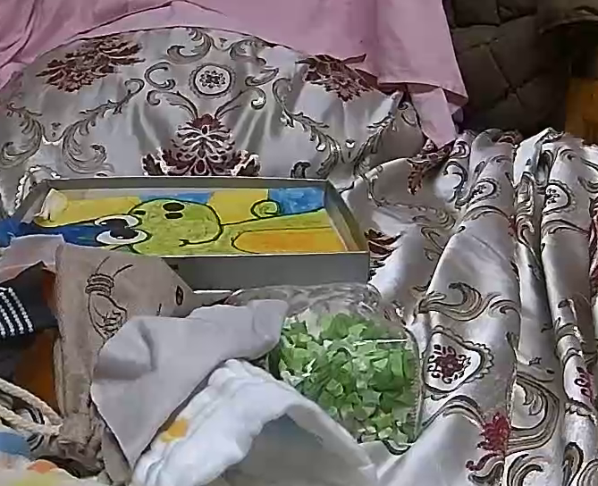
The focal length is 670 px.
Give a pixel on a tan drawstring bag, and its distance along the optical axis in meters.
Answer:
[101, 308], 0.390 meters

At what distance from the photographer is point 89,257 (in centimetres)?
40.7

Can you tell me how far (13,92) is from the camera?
0.931m

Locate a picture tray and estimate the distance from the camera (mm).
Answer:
[208, 228], 740 mm

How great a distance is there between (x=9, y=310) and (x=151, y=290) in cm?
8.9

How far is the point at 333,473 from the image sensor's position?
0.994 ft

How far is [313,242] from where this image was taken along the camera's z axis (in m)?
0.716

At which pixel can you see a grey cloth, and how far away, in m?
[181, 353], 0.331 m

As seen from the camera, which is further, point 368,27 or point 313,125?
point 368,27

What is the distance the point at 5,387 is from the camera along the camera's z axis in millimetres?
335

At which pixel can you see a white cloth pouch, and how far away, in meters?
(253, 451), 0.297 meters

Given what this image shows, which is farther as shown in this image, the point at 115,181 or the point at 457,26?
the point at 457,26

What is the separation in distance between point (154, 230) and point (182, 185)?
10.5cm

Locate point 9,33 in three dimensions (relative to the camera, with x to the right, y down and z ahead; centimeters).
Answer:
(-54.4, -43.2, 117.3)

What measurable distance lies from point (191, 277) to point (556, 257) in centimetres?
31.8

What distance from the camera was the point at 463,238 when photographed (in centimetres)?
62.0

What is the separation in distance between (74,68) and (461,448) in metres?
0.827

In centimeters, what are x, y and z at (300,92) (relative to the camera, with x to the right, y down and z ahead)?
(0.7, -21.0, 91.1)

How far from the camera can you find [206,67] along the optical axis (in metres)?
0.943

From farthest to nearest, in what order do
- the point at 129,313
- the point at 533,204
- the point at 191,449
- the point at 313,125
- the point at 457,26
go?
the point at 457,26
the point at 313,125
the point at 533,204
the point at 129,313
the point at 191,449

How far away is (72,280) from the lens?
392 millimetres
